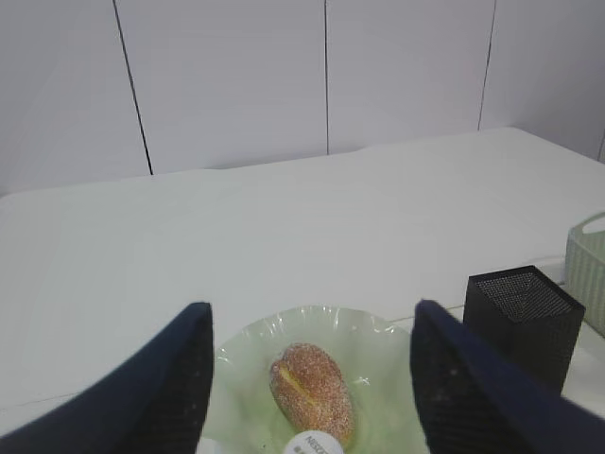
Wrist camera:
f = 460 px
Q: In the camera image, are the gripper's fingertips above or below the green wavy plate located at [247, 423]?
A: In the camera image, the gripper's fingertips are above the green wavy plate located at [247, 423].
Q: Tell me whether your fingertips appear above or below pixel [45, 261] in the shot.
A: The fingertips appear below pixel [45, 261] in the shot.
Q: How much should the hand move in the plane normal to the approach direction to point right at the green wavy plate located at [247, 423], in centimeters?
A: Move the gripper 5.5 centimeters to the left and 26.8 centimeters down.
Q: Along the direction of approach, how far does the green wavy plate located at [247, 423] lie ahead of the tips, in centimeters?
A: The green wavy plate located at [247, 423]: 23.5 centimeters.
